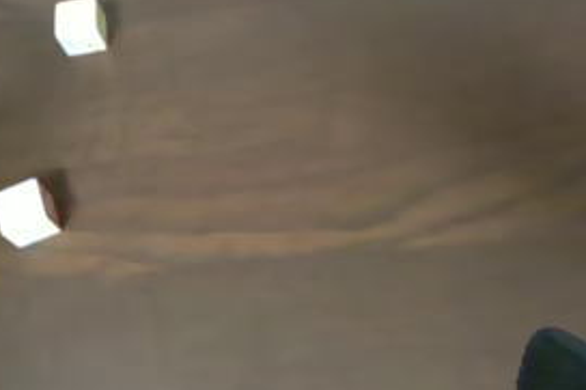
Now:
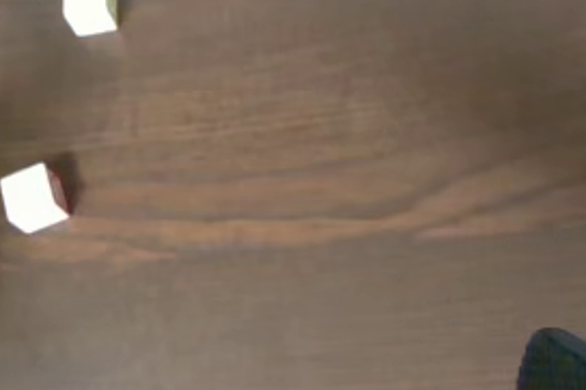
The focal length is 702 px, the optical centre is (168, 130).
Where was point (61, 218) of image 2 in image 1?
[53, 233]
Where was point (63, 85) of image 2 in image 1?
[55, 102]
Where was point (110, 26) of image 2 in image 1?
[100, 46]
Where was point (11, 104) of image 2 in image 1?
[4, 122]
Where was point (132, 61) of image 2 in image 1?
[121, 79]
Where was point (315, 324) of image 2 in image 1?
[302, 332]
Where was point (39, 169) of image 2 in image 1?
[31, 184]
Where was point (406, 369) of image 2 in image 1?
[390, 375]
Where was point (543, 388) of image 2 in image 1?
on the gripper
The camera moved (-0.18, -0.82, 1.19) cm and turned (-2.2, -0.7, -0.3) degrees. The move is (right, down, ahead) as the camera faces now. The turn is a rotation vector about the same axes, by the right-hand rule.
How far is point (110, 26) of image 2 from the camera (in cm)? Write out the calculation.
Same point in image 1: (100, 46)
Lens distortion: small
Without the rotation = (100, 46) rotated by (2.2, 0.7, 0.3) degrees = (109, 18)
Shift in y = 18 - 26 = -8 px, too small to triangulate
Estimated depth ≈ 50.3 cm
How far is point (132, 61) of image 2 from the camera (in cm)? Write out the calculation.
Same point in image 1: (121, 79)
Lens distortion: small
Without the rotation = (121, 79) rotated by (2.2, 0.7, 0.3) degrees = (130, 52)
Shift in y = 52 - 61 = -9 px, too small to triangulate
Estimated depth ≈ 49.3 cm
